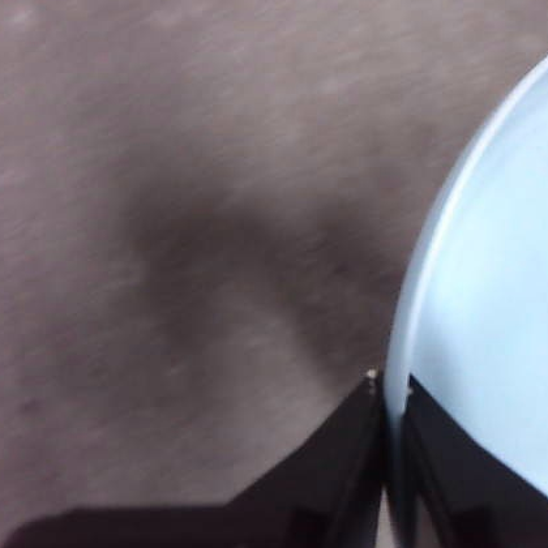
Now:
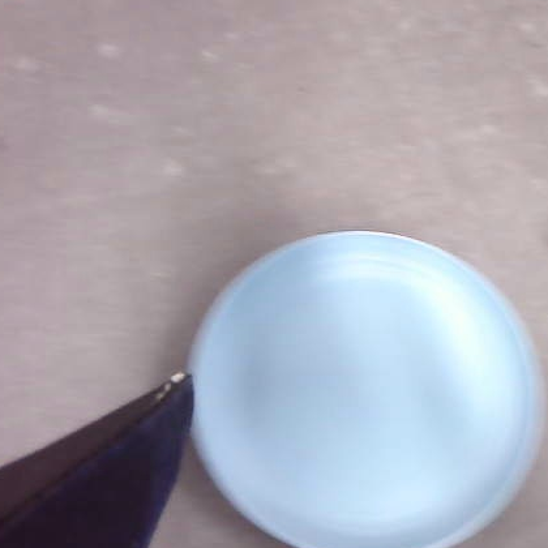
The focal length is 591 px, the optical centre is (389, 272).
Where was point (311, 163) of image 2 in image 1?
[218, 12]
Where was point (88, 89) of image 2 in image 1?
out of view
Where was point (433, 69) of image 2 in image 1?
out of view
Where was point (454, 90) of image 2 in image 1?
out of view
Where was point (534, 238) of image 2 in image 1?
hidden
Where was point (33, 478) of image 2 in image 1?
on the gripper
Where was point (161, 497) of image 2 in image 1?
on the gripper
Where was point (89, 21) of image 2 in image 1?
out of view
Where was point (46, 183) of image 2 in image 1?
out of view
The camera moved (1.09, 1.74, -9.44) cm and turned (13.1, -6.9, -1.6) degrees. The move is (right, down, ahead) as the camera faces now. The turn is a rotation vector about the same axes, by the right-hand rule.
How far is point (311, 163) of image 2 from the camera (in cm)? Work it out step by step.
Same point in image 1: (218, 12)
Lens distortion: small
With the camera's turn undone = (218, 12) rotated by (-13.1, 6.9, 1.6) degrees = (307, 162)
Parallax in x = 307 − 311 = -4 px, too small to triangulate
Depth by eye ≈ 46.2 cm
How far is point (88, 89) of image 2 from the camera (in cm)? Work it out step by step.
Same point in image 1: out of view, so can't triangulate
Depth by eye ≈ 48.0 cm
